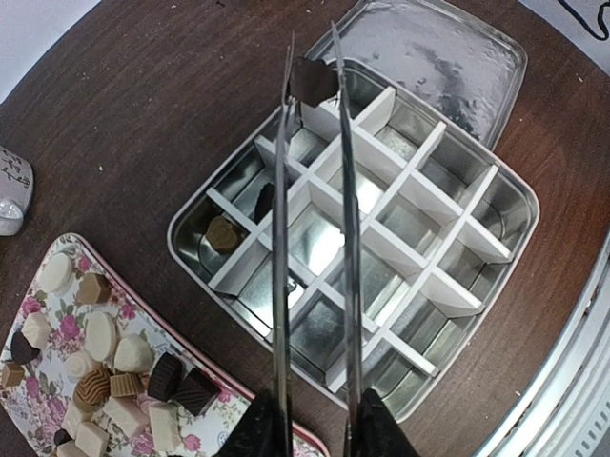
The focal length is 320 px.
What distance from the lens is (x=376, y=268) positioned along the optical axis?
0.735 feet

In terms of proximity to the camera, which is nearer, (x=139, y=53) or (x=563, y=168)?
(x=563, y=168)

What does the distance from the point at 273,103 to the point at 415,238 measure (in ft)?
0.54

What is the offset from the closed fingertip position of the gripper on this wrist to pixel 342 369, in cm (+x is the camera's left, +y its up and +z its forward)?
(-1.6, -2.2, 7.8)

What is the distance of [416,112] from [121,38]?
358 millimetres

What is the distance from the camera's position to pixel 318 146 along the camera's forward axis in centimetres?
24.3

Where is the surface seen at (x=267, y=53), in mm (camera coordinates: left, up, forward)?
(44, 178, 274)

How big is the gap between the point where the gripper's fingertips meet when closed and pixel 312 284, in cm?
8.9

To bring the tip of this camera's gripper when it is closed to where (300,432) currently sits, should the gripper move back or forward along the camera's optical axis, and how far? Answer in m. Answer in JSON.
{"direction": "forward", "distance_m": 0.098}

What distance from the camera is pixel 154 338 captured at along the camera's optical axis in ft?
0.71

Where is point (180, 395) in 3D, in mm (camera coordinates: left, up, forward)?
(93, -110, 193)

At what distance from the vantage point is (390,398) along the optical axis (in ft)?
0.67

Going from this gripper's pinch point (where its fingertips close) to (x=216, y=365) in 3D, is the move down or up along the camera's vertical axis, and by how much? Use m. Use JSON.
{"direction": "down", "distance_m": 0.042}

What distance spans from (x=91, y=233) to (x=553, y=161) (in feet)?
1.43

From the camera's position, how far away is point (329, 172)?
210mm

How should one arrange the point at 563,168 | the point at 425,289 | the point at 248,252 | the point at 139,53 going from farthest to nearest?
the point at 139,53
the point at 563,168
the point at 425,289
the point at 248,252

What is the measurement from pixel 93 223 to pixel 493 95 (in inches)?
15.36

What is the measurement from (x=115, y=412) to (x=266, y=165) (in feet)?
0.74

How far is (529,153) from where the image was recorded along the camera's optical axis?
24.5 cm

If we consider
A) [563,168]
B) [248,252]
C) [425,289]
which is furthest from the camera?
[563,168]

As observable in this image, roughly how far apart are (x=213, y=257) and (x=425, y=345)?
6.58 inches

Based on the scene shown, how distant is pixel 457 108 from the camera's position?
9.88 inches

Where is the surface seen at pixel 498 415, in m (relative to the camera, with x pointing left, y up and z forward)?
(-0.148, -0.143, 0.201)

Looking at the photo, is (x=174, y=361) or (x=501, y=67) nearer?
(x=174, y=361)

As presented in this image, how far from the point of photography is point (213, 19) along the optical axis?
11.42 inches

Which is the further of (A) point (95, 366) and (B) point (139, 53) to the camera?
(B) point (139, 53)

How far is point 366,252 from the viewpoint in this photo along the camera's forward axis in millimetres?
226
